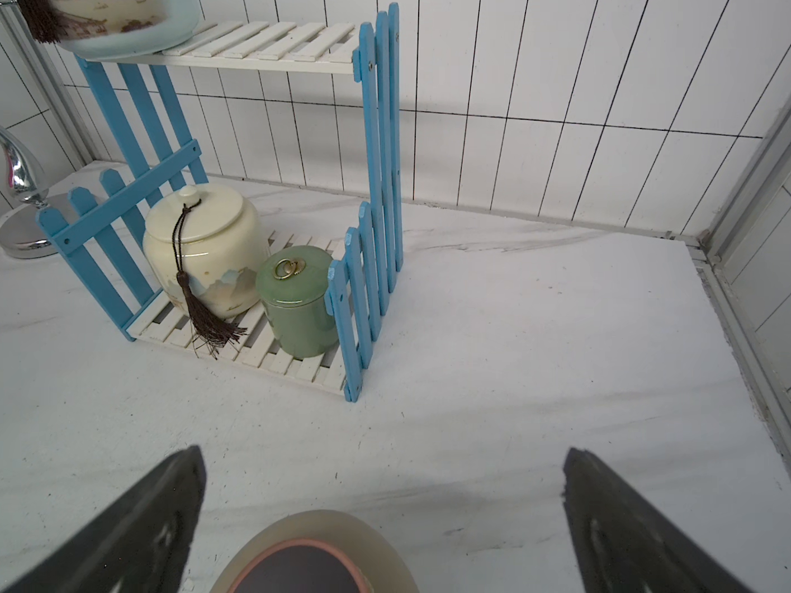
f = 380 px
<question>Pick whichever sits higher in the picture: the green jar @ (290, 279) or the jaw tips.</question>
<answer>the green jar @ (290, 279)</answer>
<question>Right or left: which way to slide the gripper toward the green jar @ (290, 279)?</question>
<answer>left</answer>
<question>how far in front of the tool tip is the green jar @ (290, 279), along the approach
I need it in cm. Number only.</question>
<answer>25.1</answer>
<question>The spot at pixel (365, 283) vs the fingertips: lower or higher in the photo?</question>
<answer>higher</answer>
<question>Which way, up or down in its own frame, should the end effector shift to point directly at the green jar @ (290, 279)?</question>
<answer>down</answer>
